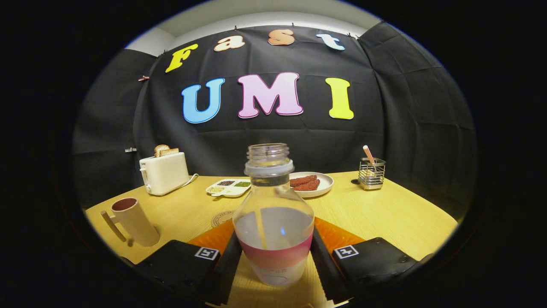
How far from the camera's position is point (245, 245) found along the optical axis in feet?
0.28

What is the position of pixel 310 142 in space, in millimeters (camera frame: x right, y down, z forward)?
(170, -102, 704)

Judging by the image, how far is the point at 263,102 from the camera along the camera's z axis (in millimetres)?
675

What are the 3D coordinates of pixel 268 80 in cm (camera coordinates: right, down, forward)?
(-5.2, -49.4, 65.2)

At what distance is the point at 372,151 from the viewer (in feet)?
2.29

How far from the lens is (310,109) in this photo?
675 millimetres

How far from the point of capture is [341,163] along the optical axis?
2.357ft

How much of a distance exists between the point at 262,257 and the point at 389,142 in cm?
93.0

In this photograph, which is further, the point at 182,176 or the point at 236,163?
the point at 236,163

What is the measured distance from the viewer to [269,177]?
8.9 cm

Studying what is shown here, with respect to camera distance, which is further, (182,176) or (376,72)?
(376,72)

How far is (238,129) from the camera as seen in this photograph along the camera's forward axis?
2.313 ft

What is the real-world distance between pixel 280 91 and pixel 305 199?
617 mm

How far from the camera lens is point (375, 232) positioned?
0.18 metres

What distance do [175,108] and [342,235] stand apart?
1051 millimetres

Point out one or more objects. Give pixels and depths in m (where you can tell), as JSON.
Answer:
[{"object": "beige mug", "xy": [134, 220]}, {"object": "clear uncapped plastic juice bottle", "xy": [273, 222]}, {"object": "wooden counter", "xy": [385, 214], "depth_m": 0.224}]

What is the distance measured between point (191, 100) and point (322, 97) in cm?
78.4

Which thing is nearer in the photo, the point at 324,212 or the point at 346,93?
the point at 324,212
